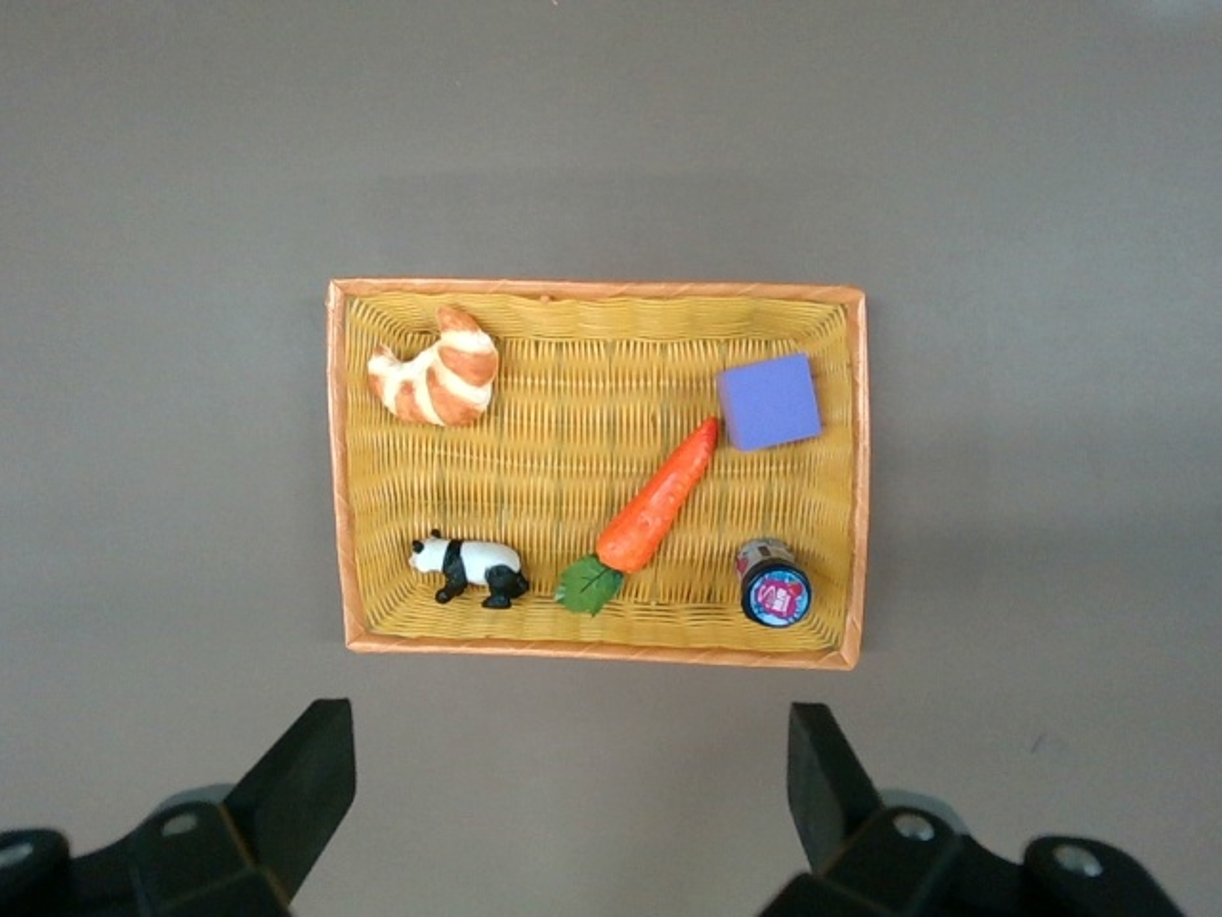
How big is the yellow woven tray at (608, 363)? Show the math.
True span ≈ 39.8 cm
Opposite edges: (335, 468), (868, 477)
Span in pixels = √((868 − 335)² + (477 − 468)²) = 533 px
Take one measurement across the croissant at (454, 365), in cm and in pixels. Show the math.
True span ≈ 9.6 cm
Opposite edges: (388, 407), (492, 342)
Span in pixels = √((492 − 388)² + (407 − 342)²) = 123 px
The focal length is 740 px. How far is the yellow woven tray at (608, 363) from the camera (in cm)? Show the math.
Depth = focal length × true span ÷ span in pixels = 740 × 39.8 ÷ 533 = 55.3 cm
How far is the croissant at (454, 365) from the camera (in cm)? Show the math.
Depth = focal length × true span ÷ span in pixels = 740 × 9.6 ÷ 123 = 57.8 cm
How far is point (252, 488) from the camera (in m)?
0.62
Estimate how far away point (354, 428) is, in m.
0.57
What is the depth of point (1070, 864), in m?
0.10
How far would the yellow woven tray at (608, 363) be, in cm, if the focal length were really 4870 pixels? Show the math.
Depth = focal length × true span ÷ span in pixels = 4870 × 39.8 ÷ 533 = 363.7 cm
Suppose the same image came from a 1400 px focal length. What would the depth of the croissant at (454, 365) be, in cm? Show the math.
Depth = focal length × true span ÷ span in pixels = 1400 × 9.6 ÷ 123 = 109.3 cm
